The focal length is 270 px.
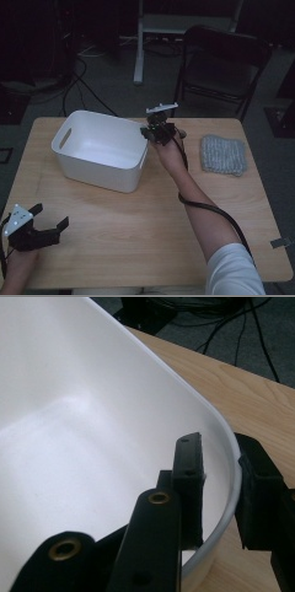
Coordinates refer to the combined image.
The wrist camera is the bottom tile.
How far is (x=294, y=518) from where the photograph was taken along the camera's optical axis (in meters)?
0.059

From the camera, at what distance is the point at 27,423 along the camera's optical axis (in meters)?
0.291

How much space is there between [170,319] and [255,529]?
4.978 ft

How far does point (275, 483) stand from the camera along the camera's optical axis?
0.232 feet

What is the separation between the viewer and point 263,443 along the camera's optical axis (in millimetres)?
244

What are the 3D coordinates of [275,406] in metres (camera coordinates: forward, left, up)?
(0.265, -0.135, 0.040)

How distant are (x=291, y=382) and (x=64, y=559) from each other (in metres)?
1.210

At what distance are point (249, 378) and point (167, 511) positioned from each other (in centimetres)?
27.0

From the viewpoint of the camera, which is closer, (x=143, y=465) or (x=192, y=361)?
(x=143, y=465)

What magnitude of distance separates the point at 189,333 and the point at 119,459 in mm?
1264

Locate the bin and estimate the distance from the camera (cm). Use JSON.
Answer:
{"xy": [52, 438], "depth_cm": 27.8}

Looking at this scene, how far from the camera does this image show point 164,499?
0.237ft

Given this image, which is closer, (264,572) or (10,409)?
(264,572)

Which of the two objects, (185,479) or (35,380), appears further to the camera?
(35,380)

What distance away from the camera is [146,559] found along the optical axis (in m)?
0.053

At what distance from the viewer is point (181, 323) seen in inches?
55.25

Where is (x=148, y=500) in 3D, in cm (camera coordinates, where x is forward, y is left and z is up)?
(7.0, 0.0, -1.5)

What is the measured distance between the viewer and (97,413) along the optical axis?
0.278 metres
